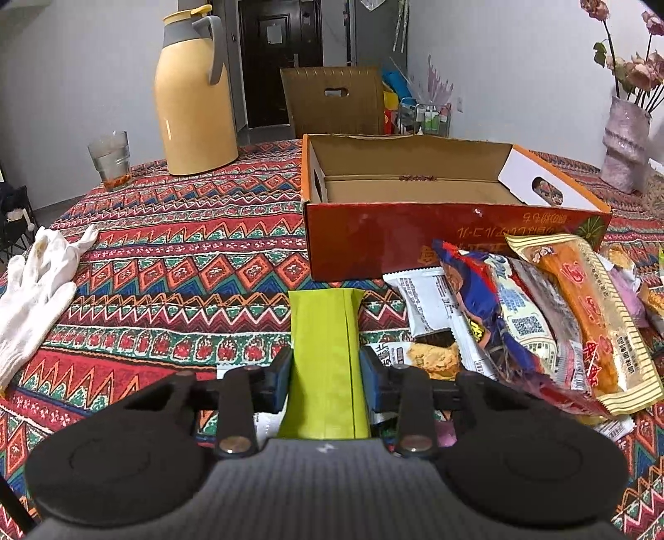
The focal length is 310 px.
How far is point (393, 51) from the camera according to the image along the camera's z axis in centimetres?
233.8

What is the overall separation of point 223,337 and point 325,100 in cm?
106.6

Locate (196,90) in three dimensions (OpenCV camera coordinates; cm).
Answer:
(-21.5, -30.8, 41.0)

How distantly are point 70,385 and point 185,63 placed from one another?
0.482 metres

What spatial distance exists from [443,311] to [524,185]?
0.308 metres

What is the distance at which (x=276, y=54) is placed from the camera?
3.666 metres

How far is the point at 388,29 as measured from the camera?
218.9cm

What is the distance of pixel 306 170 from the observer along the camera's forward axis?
263 mm

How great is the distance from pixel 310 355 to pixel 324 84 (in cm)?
113.4

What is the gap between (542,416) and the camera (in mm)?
58

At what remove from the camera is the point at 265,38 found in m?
3.478

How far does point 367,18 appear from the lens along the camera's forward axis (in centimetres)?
211.7

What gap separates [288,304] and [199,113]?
403 mm

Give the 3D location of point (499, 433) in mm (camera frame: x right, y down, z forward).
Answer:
(39, 35, 56)

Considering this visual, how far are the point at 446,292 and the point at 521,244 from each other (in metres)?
0.078

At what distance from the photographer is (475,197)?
1.271ft

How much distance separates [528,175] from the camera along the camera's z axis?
363 mm

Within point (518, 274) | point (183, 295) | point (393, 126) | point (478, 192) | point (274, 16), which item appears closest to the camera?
point (518, 274)

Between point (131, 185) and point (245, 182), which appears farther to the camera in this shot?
point (131, 185)

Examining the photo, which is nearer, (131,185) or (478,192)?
(478,192)

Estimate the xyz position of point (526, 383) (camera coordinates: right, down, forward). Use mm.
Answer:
(80, 43, 101)

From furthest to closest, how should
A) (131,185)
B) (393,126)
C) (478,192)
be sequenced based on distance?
(393,126) > (131,185) > (478,192)

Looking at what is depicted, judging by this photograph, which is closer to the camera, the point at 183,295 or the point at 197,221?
the point at 183,295
